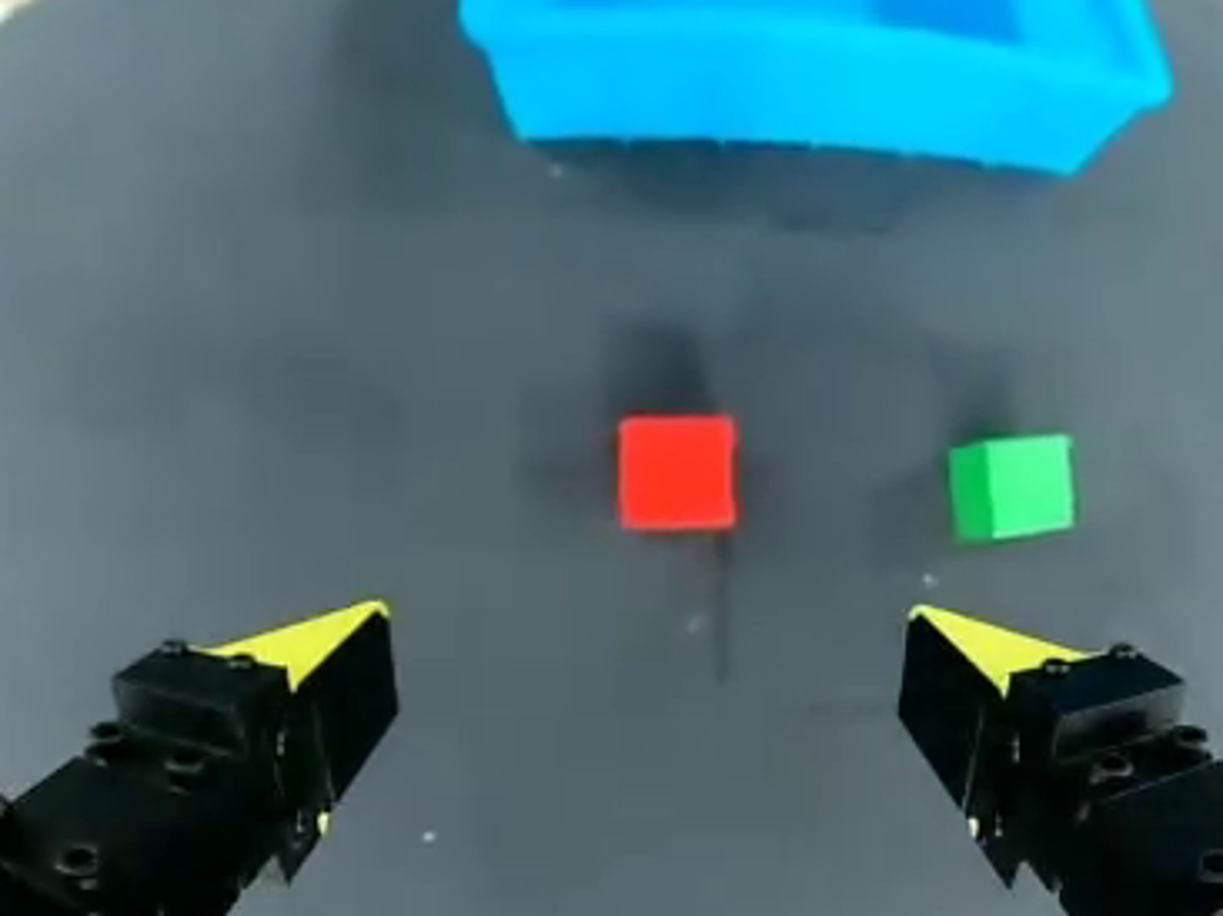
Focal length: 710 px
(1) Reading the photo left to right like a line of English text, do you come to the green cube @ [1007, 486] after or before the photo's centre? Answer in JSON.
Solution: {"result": "after"}
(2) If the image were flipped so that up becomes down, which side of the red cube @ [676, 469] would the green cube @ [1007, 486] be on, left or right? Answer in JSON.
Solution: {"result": "right"}
